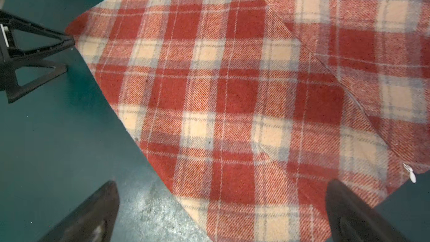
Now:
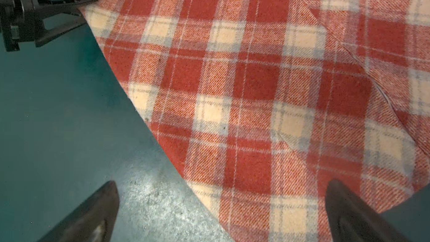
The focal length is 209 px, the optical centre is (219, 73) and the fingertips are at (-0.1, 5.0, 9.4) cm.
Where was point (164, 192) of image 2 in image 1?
[156, 207]
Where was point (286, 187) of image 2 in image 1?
[269, 197]
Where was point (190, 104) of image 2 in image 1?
[177, 121]
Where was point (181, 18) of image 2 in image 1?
[166, 39]
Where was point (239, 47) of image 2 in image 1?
[220, 63]
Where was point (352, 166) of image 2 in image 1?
[329, 172]
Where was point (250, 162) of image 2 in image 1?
[234, 174]
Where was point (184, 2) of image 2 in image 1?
[168, 23]
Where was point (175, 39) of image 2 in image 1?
[160, 60]
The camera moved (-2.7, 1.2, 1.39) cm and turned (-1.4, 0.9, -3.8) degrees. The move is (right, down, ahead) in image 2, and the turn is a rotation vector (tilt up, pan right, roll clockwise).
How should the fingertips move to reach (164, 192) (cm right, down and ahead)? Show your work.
Match in image 1: (156, 207)
Lens distortion: small
With the camera's turn undone = (156, 207) rotated by (1.4, -0.9, 3.8) degrees = (145, 196)
Disparity in x = 145 - 164 = -19 px
Pixels from centre = 145 - 219 = -74 px
Depth = (focal length * move right - pixels from centre * move ahead) / disparity = (209 * (-2.7) - (-74) * 1.39) / (-19) = (-564.3 - (-102.86)) / (-19) = -461.44 / (-19) = 24.3 cm
Right of the camera ~ -6.4 cm
Down from the camera ~ 12.9 cm
From the fingertips = (right, down, depth) - fingertips = (-6.4, 12.9, 24.3) - (-0.1, 5.0, 9.4) = (-6.3, 7.9, 14.9) cm
Is that point where the fingertips would close? no
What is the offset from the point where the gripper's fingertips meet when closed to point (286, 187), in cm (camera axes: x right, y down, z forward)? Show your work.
Match in image 1: (269, 197)
Lens distortion: small
With the camera's turn undone = (269, 197) rotated by (1.4, -0.9, 3.8) degrees = (257, 193)
Disparity in x = 257 - 286 = -29 px
Pixels from centre = 257 - 219 = 38 px
Depth = (focal length * move right - pixels from centre * move ahead) / disparity = (209 * (-2.7) - 38 * 1.39) / (-29) = (-564.3 - 52.82) / (-29) = -617.12 / (-29) = 21.3 cm
Right of the camera ~ 6.8 cm
Down from the camera ~ 10.9 cm
From the fingertips = (right, down, depth) - fingertips = (6.8, 10.9, 21.3) - (-0.1, 5.0, 9.4) = (6.9, 5.9, 11.9) cm
Is that point where the fingertips would close? no
